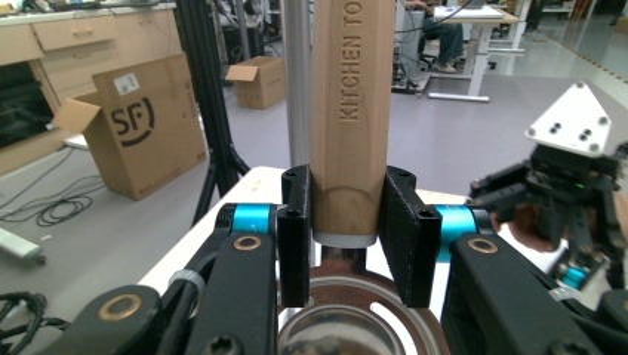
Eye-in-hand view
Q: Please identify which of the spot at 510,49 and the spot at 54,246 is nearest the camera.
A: spot at 54,246
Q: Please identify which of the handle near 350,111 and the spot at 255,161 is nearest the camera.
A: handle near 350,111
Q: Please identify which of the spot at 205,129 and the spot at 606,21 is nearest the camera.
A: spot at 205,129
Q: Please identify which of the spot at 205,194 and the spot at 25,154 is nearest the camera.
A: spot at 205,194
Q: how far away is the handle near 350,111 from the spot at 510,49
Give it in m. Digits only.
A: 5.96
